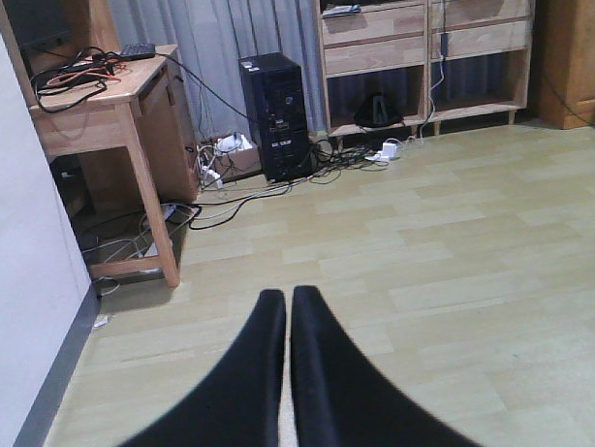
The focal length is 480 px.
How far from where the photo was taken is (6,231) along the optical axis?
1191 mm

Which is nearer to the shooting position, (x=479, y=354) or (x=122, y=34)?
(x=479, y=354)

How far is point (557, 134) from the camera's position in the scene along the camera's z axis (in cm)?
268.1

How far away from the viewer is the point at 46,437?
1257 mm

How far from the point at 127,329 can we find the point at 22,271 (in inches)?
17.80

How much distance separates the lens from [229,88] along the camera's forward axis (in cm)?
298.3

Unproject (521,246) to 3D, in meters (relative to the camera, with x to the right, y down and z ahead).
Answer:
(0.810, 0.083, 1.769)

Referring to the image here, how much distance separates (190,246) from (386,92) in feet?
5.608

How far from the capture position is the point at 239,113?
9.970 ft

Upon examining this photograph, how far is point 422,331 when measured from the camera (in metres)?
1.442

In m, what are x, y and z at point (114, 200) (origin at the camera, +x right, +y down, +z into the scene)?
(-0.922, -0.118, 2.407)

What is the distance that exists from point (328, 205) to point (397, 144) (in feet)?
2.234

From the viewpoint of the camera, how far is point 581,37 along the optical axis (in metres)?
2.508

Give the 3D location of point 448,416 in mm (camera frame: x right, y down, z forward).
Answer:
(341, 437, 1127)

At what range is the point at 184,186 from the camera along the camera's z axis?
2411 millimetres

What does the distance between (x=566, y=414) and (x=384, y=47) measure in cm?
200.9

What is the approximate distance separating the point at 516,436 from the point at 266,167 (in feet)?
5.730

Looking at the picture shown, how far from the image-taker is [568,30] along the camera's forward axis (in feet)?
8.277

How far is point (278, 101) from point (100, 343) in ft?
4.506

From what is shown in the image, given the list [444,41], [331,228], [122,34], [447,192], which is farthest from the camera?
[122,34]

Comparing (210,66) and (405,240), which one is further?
(210,66)

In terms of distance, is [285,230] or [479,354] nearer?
[479,354]

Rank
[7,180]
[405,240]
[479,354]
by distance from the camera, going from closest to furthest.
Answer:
[7,180], [479,354], [405,240]
